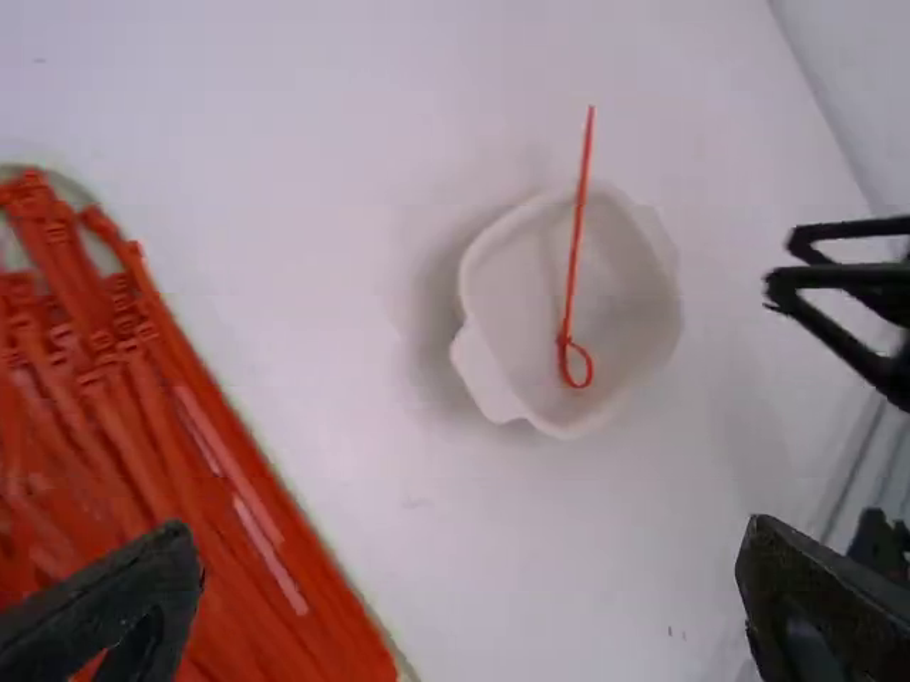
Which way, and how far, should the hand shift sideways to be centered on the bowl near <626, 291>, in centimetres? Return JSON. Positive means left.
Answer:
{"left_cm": -12.8}
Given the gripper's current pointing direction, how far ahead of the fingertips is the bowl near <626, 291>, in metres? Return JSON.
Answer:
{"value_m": 0.352}
